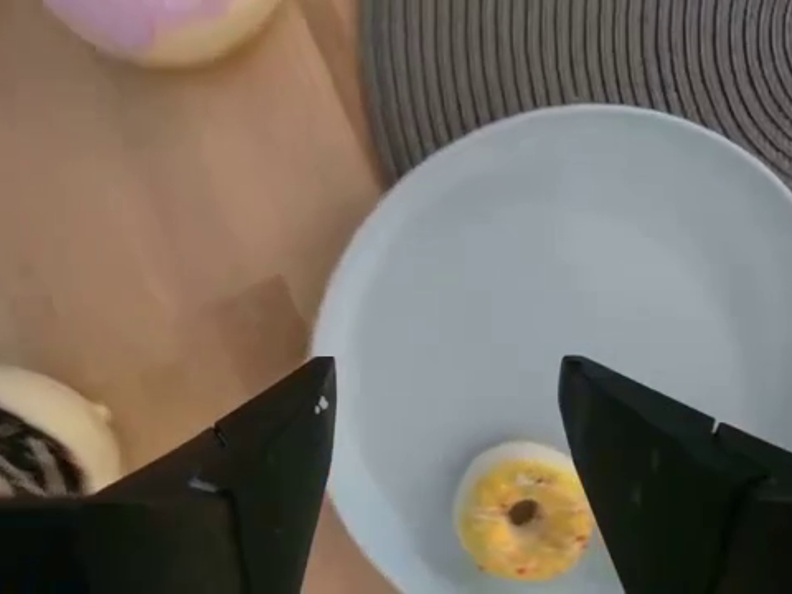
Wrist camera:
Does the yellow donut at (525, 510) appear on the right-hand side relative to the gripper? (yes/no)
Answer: yes
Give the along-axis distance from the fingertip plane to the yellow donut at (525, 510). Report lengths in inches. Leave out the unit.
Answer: 2.3
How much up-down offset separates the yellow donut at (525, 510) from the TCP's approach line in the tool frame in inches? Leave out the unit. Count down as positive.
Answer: 3.4
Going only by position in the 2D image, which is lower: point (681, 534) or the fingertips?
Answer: point (681, 534)
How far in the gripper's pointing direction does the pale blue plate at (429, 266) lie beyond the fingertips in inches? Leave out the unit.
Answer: 3.6
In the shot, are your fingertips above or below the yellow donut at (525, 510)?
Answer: above
